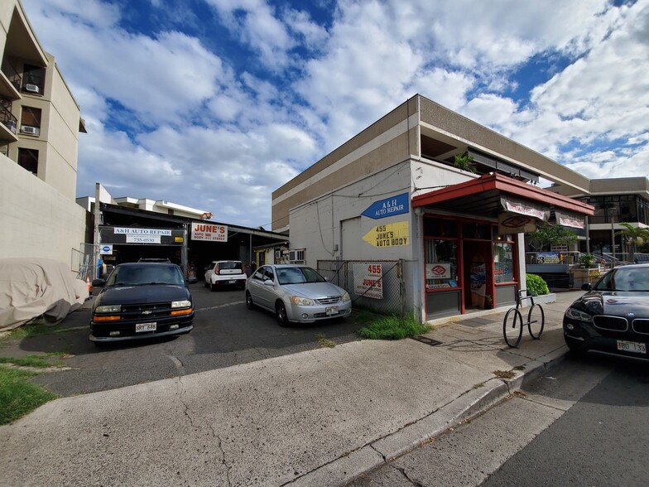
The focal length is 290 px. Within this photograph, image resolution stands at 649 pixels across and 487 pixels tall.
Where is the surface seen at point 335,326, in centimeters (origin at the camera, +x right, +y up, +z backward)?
(28, -208, -727)

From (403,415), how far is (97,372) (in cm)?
445

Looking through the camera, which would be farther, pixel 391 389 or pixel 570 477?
pixel 391 389

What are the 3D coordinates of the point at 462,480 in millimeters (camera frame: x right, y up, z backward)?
(1135, -1952, -2396)

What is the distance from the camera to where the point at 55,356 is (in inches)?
202

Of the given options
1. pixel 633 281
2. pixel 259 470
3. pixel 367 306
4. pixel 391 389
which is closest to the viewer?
pixel 259 470

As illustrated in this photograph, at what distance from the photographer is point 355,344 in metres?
5.74

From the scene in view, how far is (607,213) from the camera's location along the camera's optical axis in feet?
100

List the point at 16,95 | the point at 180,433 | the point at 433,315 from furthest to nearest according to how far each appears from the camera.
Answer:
the point at 16,95 → the point at 433,315 → the point at 180,433

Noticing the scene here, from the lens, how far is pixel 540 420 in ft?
10.9

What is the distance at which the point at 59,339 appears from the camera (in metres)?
6.18

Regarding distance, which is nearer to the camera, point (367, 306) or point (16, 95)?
point (367, 306)

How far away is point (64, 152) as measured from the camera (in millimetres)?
21172

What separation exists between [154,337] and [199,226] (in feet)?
52.3

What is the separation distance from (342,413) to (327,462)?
0.78 m

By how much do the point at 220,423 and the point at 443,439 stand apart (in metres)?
2.31

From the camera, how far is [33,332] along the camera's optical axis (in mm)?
6613

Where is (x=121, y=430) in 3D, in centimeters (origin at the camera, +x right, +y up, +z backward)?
(-201, -184, -287)

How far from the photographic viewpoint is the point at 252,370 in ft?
14.4

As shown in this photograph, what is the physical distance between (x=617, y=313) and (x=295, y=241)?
10.9 m

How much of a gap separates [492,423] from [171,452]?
11.0 feet

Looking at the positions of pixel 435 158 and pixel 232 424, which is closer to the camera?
pixel 232 424

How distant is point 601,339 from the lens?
458 centimetres
